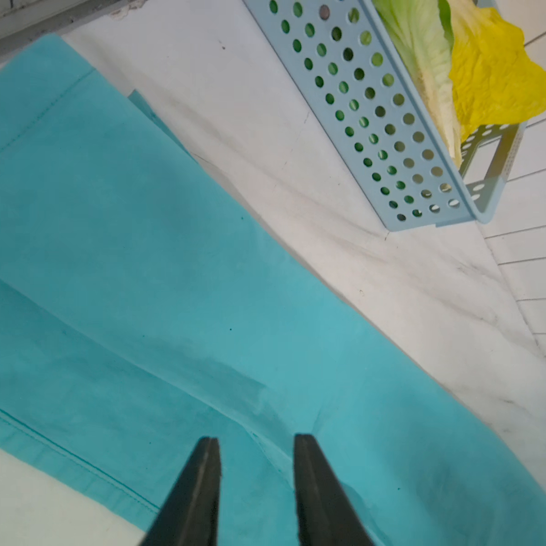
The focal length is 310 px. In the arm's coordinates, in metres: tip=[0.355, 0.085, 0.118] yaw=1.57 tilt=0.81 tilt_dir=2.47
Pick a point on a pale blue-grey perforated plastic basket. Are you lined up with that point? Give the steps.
Pale blue-grey perforated plastic basket: pixel (329, 40)
Going straight down, the gripper lands at: (152, 387)
Error right in the picture ≈ 0.102 m
Error up in the picture ≈ 0.223 m
Picture right, in the arm's axes = (cos(yaw), sin(yaw)) = (cos(1.57), sin(1.57)) = (0.001, 1.000)
Picture up, in the arm's axes = (-sin(yaw), cos(yaw)) = (-1.000, 0.001)
Move = error right × picture right + error up × picture up = 0.102 × (0.001, 1.000) + 0.223 × (-1.000, 0.001) = (-0.223, 0.102) m
Target = tip + move = (0.355, 0.085) + (-0.223, 0.102) = (0.132, 0.187) m
Length of the move = √((-0.223)² + 0.102²) = 0.245 m
Lined up (within 0.02 m)? 0.245 ≥ 0.02, so no
